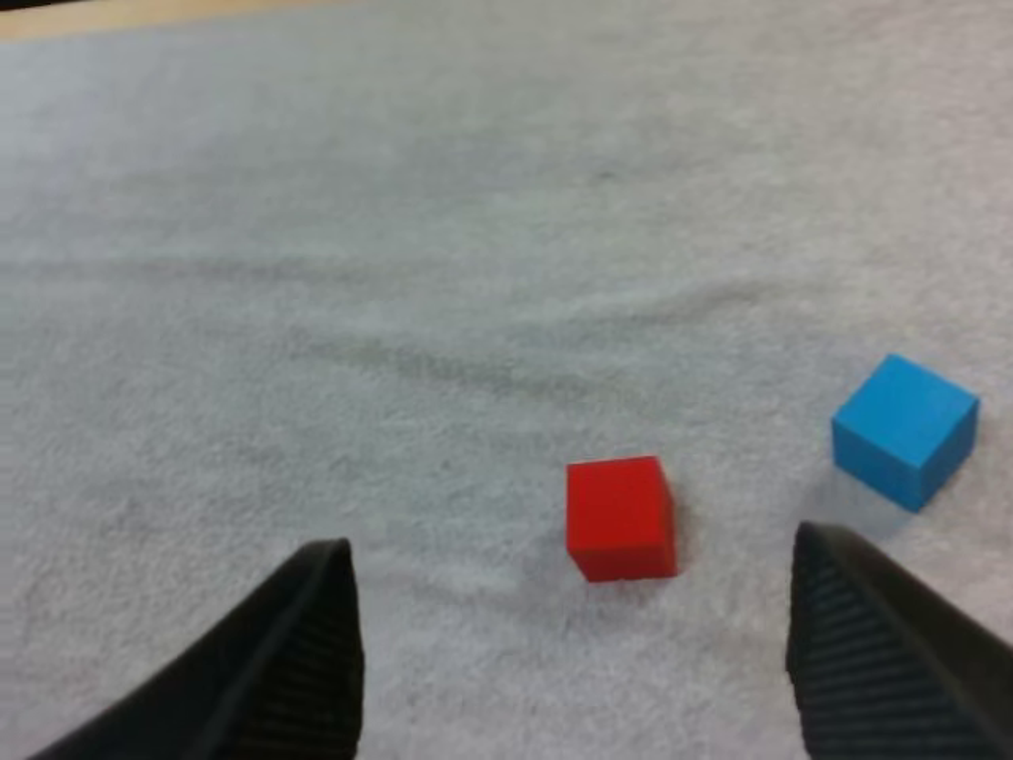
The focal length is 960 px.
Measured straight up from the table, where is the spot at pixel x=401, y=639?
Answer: 0.0 centimeters
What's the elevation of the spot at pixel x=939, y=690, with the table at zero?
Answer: 29.9 centimeters
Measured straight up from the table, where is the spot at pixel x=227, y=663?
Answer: 31.1 centimeters
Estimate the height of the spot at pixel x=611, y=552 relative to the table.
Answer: 3.1 centimeters
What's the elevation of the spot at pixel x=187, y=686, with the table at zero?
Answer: 31.5 centimeters
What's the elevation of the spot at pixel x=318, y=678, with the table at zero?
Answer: 29.7 centimeters
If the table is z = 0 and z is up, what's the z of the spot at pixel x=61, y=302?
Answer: 0.0 centimeters
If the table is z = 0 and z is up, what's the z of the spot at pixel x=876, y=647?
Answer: 29.0 centimeters
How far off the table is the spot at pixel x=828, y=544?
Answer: 28.4 centimeters
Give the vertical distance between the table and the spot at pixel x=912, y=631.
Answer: 29.5 centimeters
